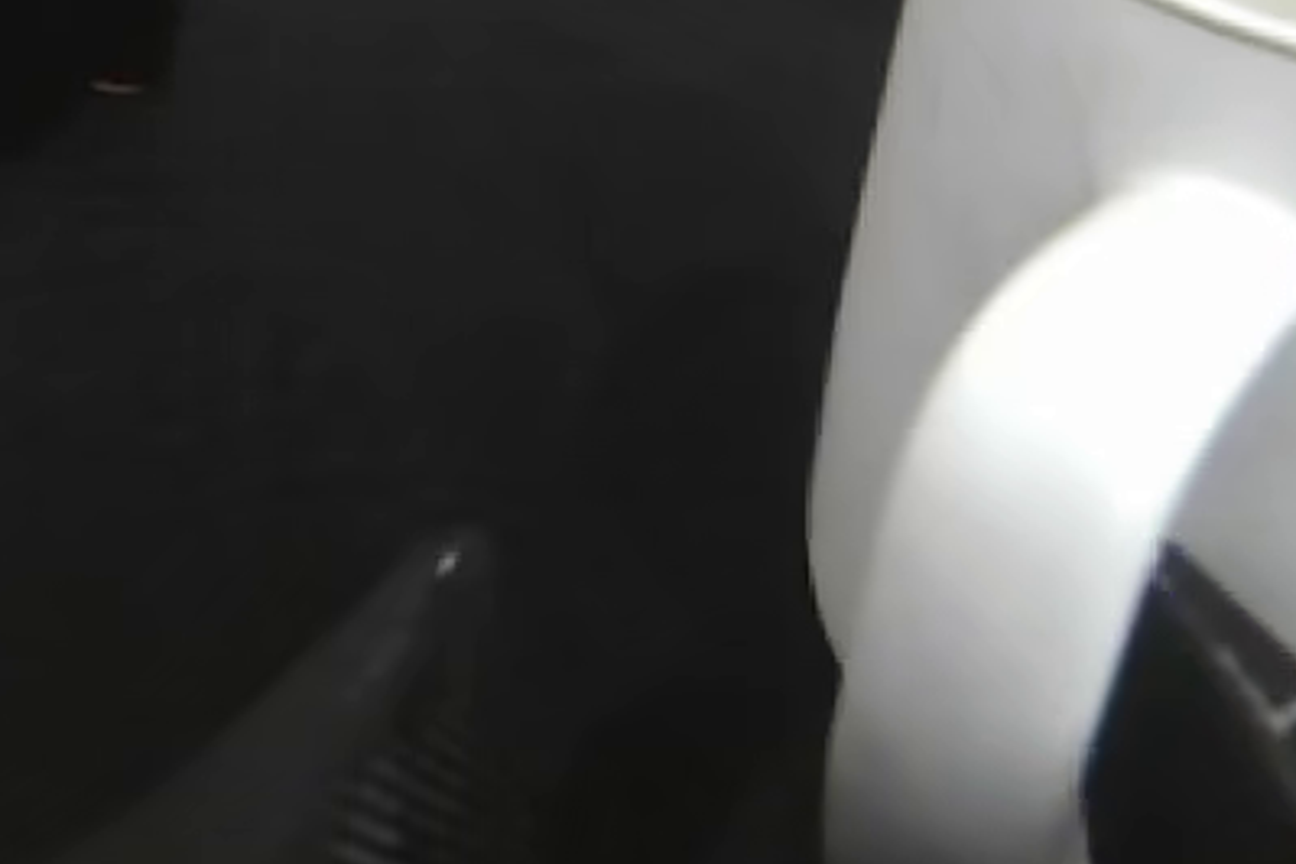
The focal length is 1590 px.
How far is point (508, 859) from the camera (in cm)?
13.1
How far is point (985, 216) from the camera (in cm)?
12.6
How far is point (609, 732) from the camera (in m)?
0.142
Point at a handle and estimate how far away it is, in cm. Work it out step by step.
Location: (1083, 394)
Edges: (888, 498), (1138, 601)
Span in pixels = sqrt((1138 - 888)^2 + (601 - 498)^2) = 270 px
Real span ≈ 1.6 cm
Depth = focal length * real span / span in pixels = 1590 * 1.6 / 270 = 9.4 cm
